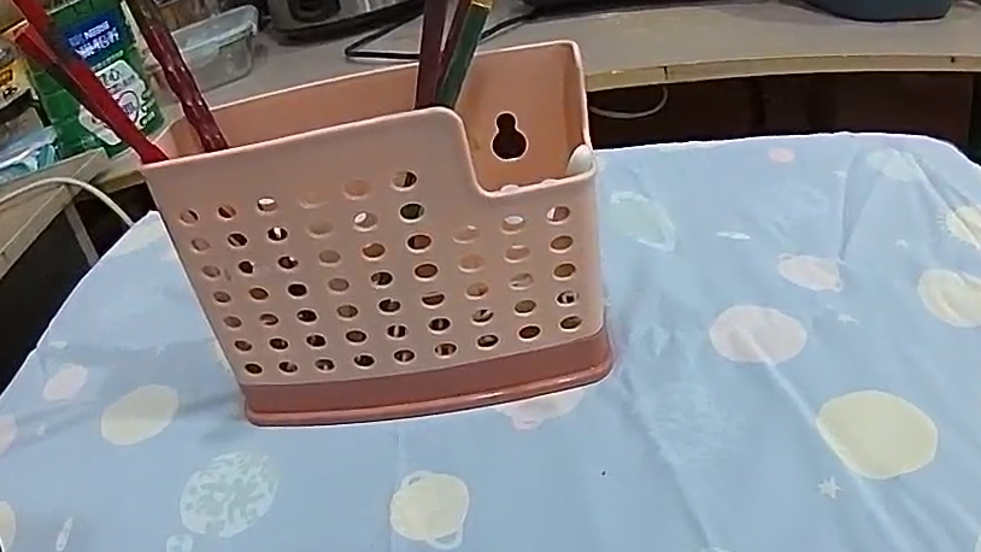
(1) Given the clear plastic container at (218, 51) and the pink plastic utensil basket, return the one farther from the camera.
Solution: clear plastic container
